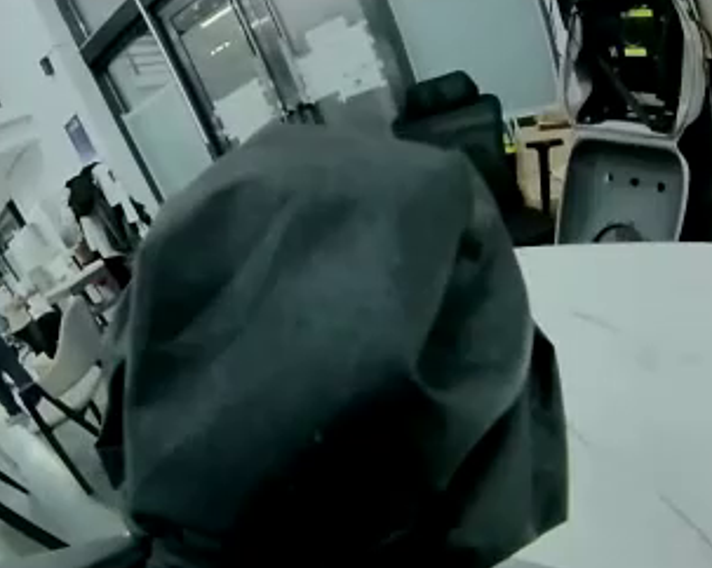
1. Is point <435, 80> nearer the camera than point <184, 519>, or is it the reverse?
Point <184, 519>
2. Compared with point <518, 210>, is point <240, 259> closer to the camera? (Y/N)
Y
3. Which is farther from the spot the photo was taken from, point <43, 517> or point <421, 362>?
Point <43, 517>
